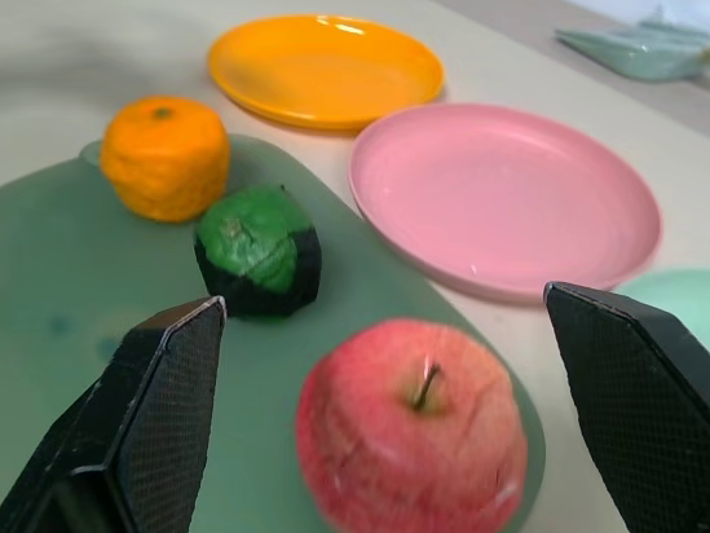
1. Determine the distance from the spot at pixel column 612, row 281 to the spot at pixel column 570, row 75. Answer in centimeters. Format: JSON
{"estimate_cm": 31.1}
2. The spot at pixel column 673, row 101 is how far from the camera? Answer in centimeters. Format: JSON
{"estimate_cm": 48.1}
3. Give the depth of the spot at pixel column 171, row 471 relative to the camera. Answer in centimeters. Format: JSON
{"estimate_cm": 6.9}
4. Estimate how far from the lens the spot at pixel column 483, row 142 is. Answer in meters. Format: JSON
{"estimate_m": 0.387}
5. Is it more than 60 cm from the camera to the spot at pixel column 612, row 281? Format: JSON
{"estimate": false}
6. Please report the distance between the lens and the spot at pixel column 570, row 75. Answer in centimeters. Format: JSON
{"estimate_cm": 50.4}
